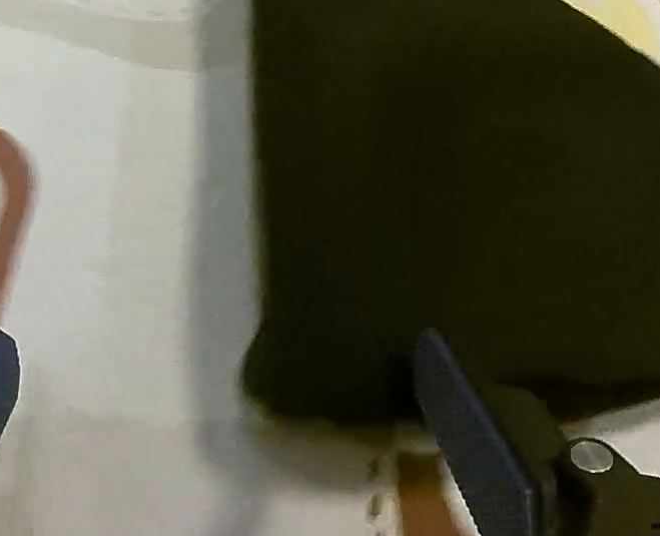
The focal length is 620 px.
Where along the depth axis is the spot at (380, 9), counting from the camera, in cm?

19.2

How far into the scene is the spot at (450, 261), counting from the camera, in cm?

16.7

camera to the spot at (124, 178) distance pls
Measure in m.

0.169

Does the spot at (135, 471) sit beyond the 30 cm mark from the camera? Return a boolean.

false

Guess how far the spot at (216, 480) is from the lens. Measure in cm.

14.9

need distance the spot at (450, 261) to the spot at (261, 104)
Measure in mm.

69

